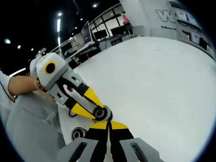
Operator: which of the spot at <122, 111> and the spot at <89, 43> does the camera see from farther away
Robot: the spot at <89, 43>
Operator: which of the spot at <86, 43> and the spot at <150, 103> does the camera see from farther away
Robot: the spot at <86, 43>
Operator: which of the spot at <98, 70> and the held wheel at <102, 113> does the camera see from farther away
Robot: the spot at <98, 70>
Operator: which of the spot at <81, 128> and the spot at <69, 80> does the camera see from farther away
Robot: the spot at <69, 80>
Operator: What is the distance between the spot at <89, 43> and the spot at <98, 70>, measured point to point? (Unit: inches)
Robot: about 19.6 inches
Operator: Based on this photo, what's the distance between the spot at <122, 111> and the held wheel at <102, 113>? (Unit: inches)
Robot: about 1.7 inches
Operator: how far away is the spot at <81, 128> from the spot at <150, 103>
(Unit: inches)
Robot: about 5.9 inches
